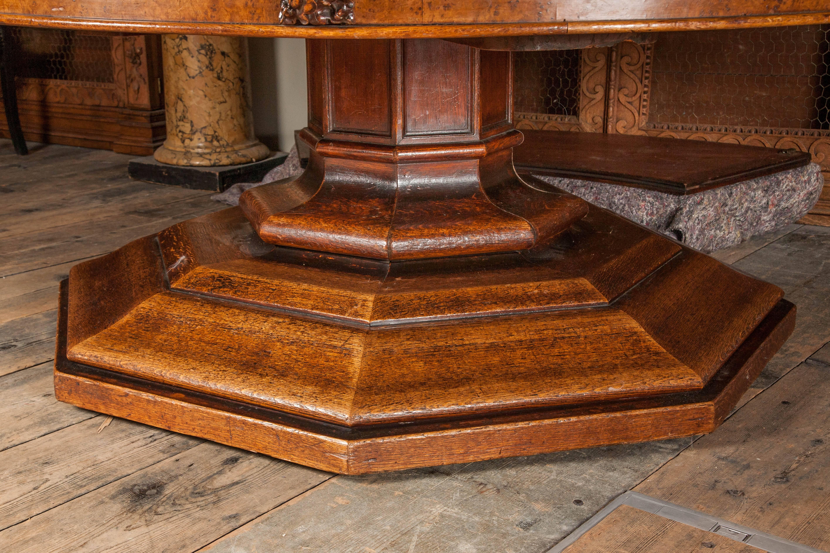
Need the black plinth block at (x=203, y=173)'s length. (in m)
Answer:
0.38 m
